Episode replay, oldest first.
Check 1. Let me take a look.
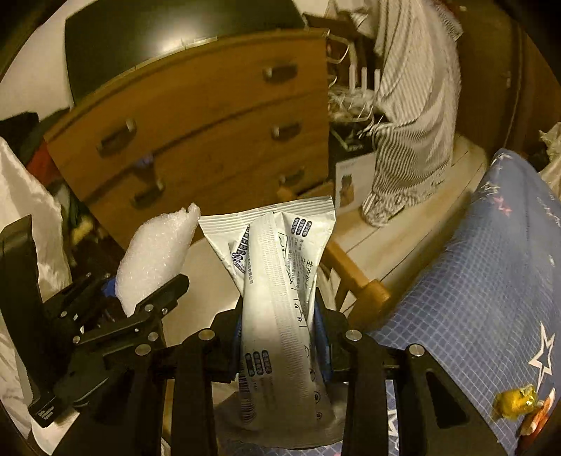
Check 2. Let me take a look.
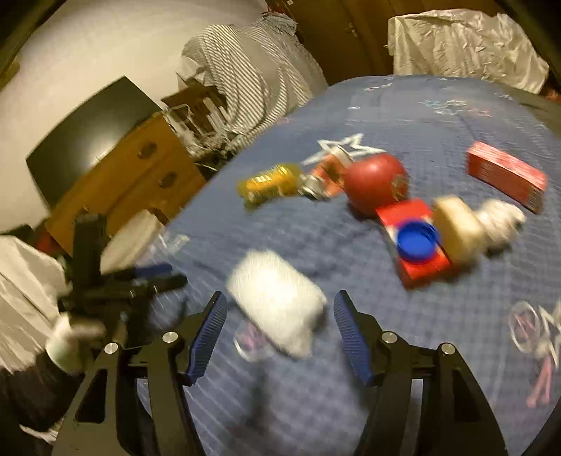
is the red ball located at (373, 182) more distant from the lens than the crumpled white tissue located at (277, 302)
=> Yep
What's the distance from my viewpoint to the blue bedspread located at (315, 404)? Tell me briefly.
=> Maybe 4.9 in.
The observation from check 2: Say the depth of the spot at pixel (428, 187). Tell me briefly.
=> Somewhere near 9.1 in.
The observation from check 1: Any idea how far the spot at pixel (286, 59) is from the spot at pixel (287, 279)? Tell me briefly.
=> Roughly 22.0 in in a straight line.
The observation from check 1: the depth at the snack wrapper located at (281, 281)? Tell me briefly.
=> Roughly 3.9 in from the viewpoint.
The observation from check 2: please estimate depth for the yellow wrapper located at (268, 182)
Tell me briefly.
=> About 12.8 in from the camera.
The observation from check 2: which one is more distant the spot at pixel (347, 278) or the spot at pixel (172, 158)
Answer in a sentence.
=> The farther one is the spot at pixel (172, 158).
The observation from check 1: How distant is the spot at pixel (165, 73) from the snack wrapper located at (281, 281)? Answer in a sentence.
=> That's roughly 18.2 in.
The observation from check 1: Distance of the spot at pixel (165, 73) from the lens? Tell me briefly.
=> 11.5 in or so.
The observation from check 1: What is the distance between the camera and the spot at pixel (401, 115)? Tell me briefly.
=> Approximately 28.1 in.
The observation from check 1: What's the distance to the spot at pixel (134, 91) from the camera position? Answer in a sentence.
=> I'd say 10.9 in.
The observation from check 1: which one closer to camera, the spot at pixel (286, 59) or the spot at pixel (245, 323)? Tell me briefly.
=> The spot at pixel (245, 323), it seems.
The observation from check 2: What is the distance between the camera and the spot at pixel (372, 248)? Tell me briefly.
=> Roughly 8.1 in from the viewpoint.
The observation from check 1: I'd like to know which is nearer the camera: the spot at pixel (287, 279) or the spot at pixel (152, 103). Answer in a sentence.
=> The spot at pixel (287, 279) is the nearer one.
